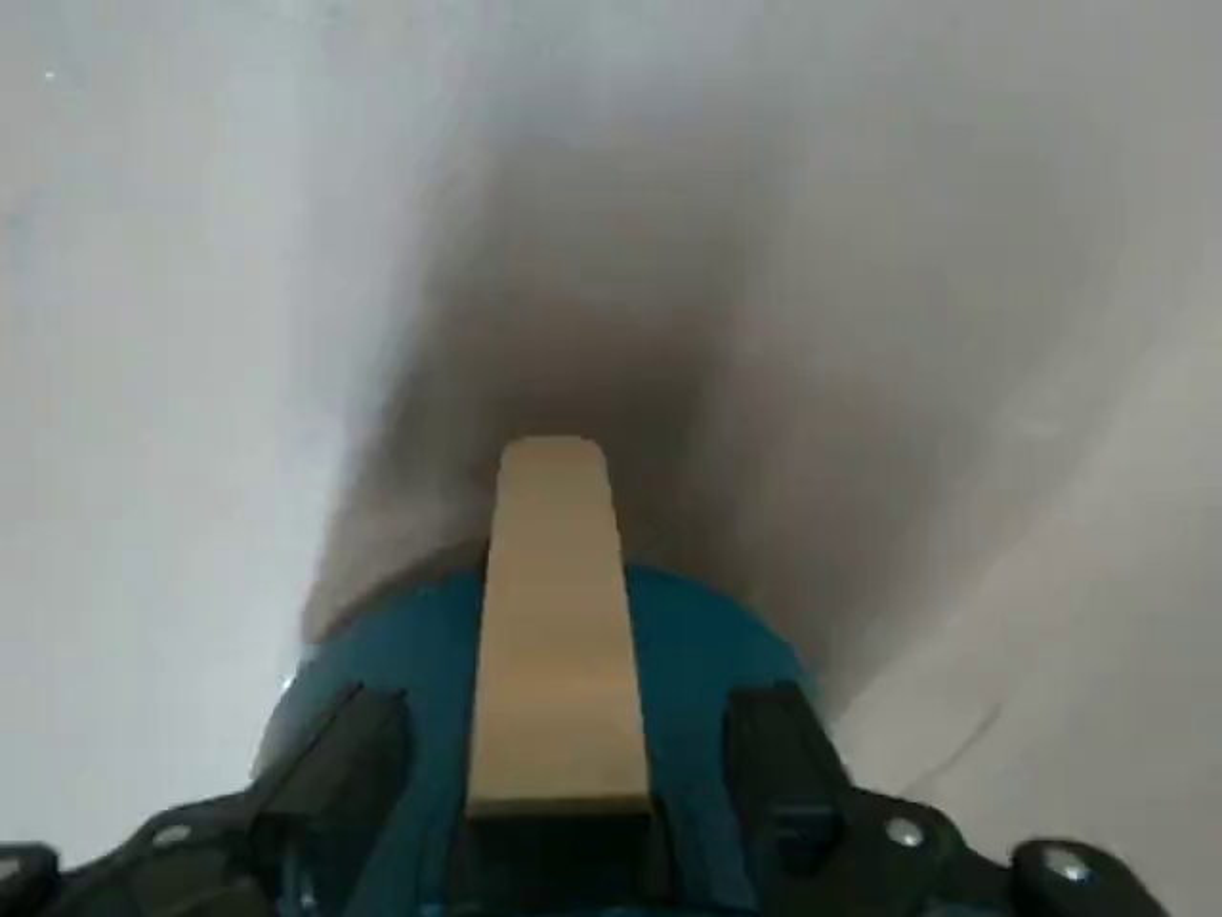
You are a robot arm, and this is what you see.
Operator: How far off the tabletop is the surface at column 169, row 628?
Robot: ~0 mm.
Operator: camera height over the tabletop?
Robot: ~220 mm.
